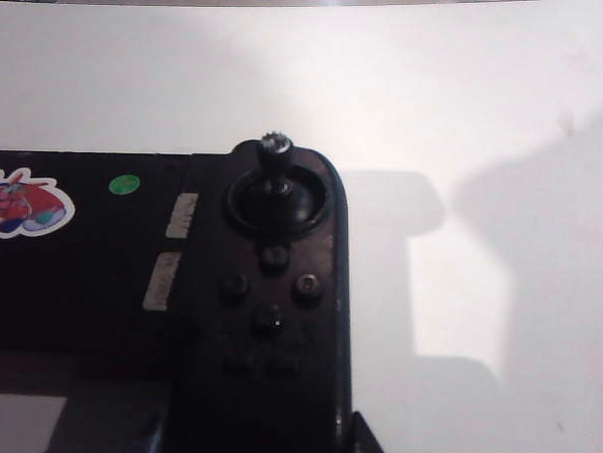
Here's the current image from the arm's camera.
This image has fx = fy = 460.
If the photo were a map with north at the top, would the remote control be south of the green light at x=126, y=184? yes
If the gripper moved right, as seen from its wrist camera, would that carry it toward the green light? no
If the picture were flipped upside down, would the remote control be below the green light? no
